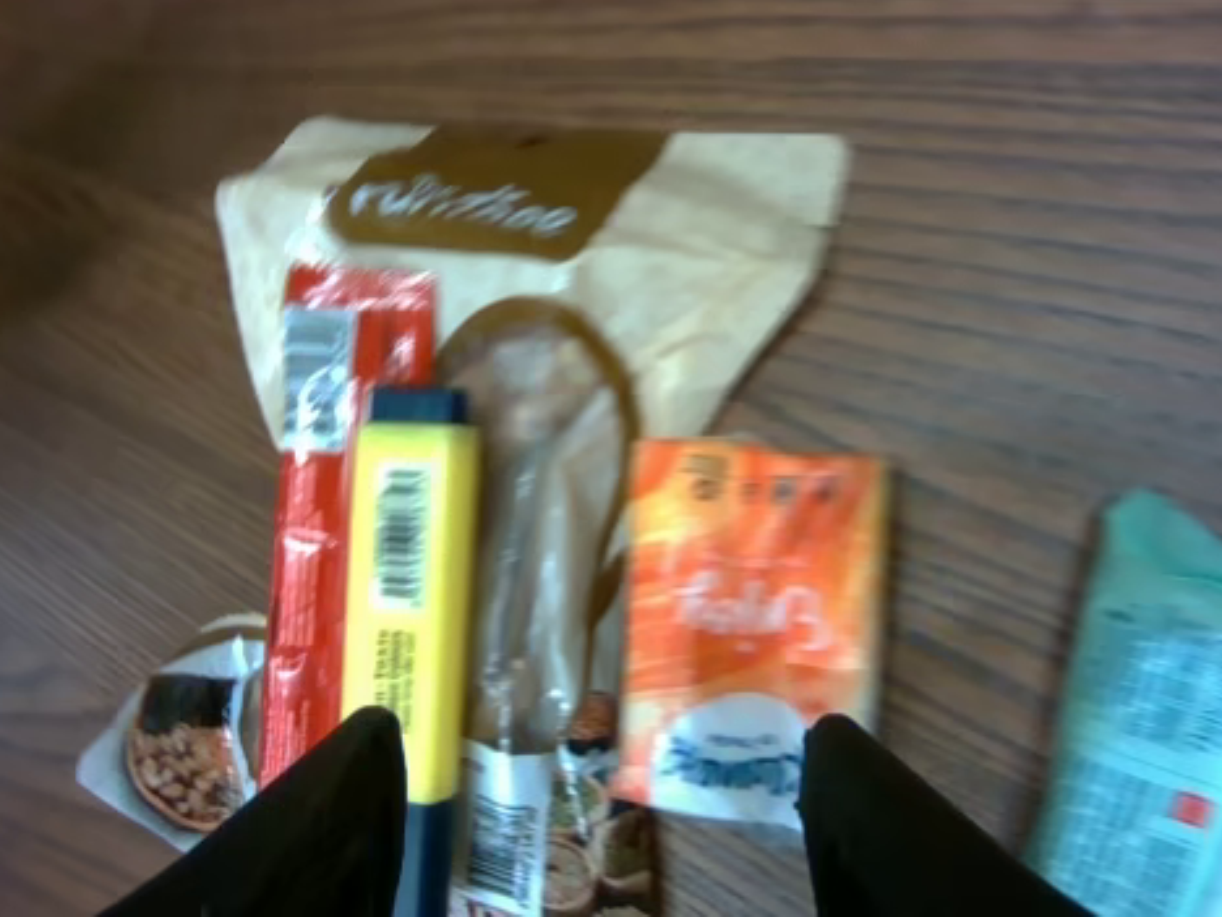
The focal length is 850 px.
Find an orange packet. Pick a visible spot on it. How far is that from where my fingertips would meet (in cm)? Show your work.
Where the fingertips would meet: at (609, 754), depth ≈ 9.5 cm
Orange packet: at (755, 521), depth ≈ 15.9 cm
Forward = object depth - fingertip depth = 15.9 - 9.5 = 6.4 cm
Right of the fingertips ≈ 2.7 cm
Down from the fingertips ≈ -2.0 cm
Straight-line distance = √(forward² + right² + down²) = √(6.4² + 2.7² + (-2.0)²) = 7.2 cm
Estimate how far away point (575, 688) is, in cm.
18.8
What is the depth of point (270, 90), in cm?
27.7
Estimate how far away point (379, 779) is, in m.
0.086
